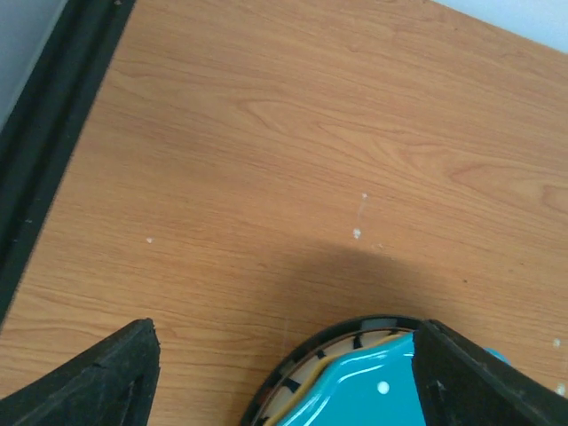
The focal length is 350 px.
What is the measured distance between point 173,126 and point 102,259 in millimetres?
113

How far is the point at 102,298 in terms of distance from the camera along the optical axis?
0.228 m

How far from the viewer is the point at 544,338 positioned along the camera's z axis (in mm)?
302

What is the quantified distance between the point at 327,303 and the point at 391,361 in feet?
0.241

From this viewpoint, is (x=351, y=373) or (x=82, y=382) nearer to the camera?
(x=82, y=382)

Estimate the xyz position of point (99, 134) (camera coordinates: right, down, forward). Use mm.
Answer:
(-135, -59, 257)

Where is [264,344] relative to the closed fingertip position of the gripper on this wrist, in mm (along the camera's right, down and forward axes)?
(-13, 58, 150)

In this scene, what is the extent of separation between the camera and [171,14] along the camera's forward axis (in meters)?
0.299

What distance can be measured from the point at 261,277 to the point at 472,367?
0.199 m

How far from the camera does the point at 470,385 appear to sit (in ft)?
0.216

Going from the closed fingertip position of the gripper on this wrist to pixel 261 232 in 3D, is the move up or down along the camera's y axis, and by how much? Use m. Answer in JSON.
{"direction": "up", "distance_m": 0.021}

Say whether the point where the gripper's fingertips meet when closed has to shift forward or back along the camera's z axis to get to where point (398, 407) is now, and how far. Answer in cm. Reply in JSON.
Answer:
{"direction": "forward", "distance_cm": 10.3}

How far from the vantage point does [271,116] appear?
0.295 meters

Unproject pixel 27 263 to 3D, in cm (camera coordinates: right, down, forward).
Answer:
(-16.7, 3.2, 22.6)

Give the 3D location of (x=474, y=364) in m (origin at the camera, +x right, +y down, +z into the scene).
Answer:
(0.037, 0.029, 0.066)

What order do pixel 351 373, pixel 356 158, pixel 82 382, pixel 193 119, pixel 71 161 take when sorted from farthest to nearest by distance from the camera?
pixel 356 158, pixel 193 119, pixel 71 161, pixel 351 373, pixel 82 382

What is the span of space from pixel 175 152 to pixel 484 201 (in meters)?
0.282

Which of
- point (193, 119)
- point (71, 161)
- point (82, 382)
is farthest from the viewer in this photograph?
point (193, 119)

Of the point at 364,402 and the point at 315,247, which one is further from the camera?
the point at 315,247

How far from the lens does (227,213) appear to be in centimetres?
26.4

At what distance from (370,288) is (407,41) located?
0.852ft

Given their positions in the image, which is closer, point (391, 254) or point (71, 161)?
point (71, 161)

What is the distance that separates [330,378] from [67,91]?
29.3 centimetres

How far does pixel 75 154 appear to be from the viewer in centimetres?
24.9

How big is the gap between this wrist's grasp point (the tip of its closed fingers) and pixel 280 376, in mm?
136

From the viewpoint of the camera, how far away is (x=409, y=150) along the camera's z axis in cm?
32.1

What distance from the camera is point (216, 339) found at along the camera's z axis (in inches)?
9.39
